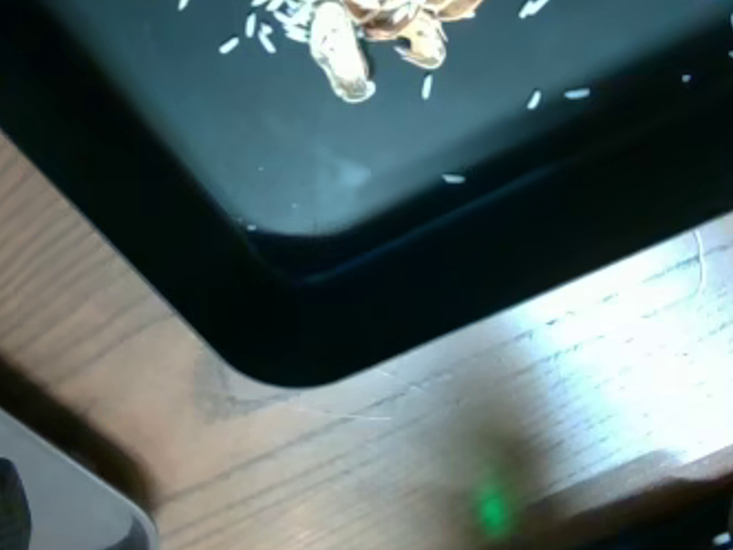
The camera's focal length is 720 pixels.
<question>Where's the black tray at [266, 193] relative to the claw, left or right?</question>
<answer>left</answer>
